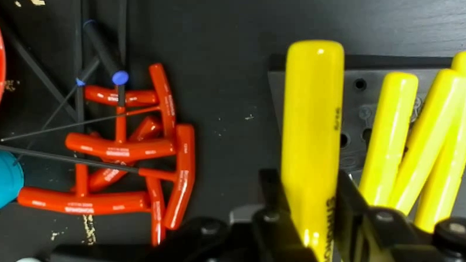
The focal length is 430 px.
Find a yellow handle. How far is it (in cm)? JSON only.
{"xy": [315, 65], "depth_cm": 14.2}
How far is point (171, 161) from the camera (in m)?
0.410
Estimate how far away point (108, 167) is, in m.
0.405
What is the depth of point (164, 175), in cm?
40.1
